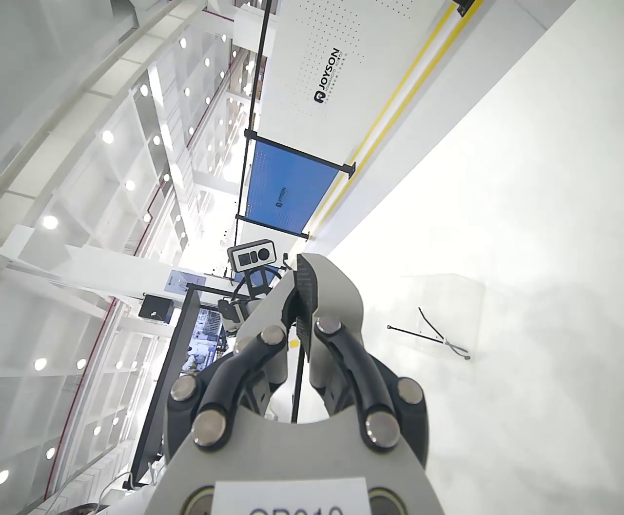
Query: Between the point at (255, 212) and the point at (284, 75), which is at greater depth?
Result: the point at (255, 212)
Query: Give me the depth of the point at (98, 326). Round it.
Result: 334 centimeters
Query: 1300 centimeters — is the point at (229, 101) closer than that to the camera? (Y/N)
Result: Y
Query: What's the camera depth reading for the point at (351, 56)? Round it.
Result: 144 centimeters
